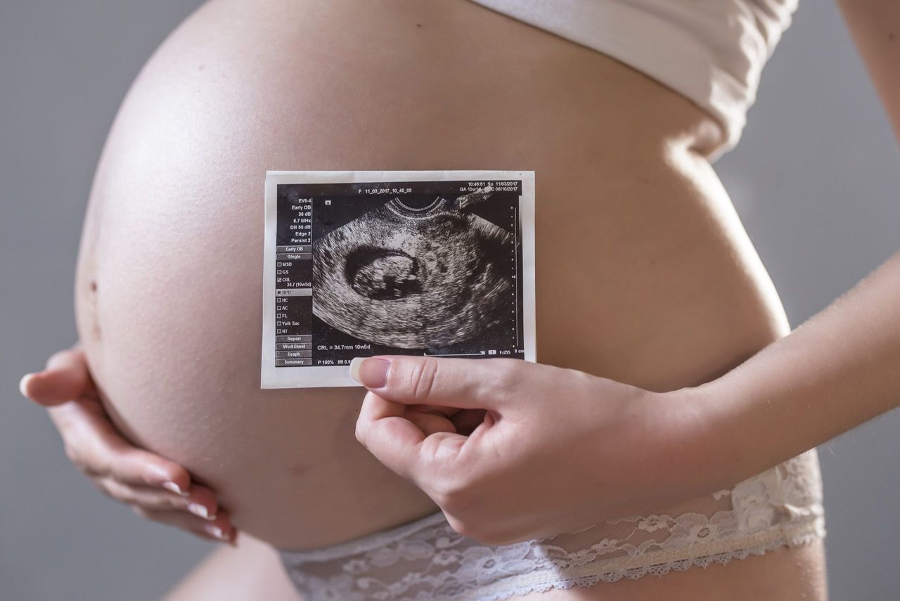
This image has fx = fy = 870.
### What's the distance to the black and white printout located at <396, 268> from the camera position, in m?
I'd estimate 0.348 metres.

